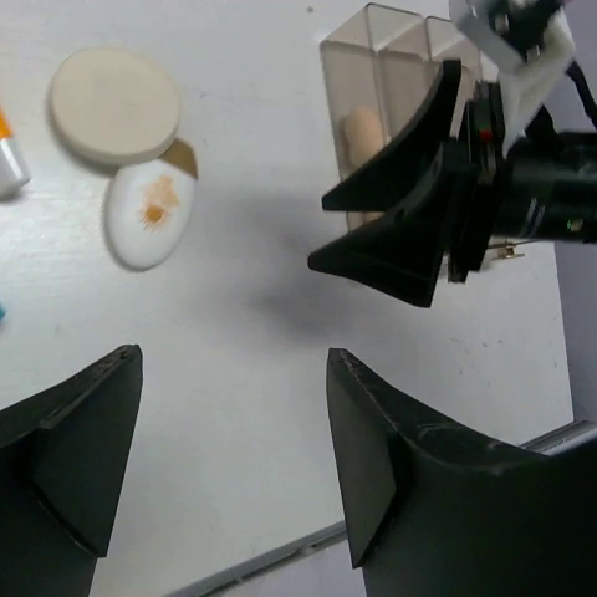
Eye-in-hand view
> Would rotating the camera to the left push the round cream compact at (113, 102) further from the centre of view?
no
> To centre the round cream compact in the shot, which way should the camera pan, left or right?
left
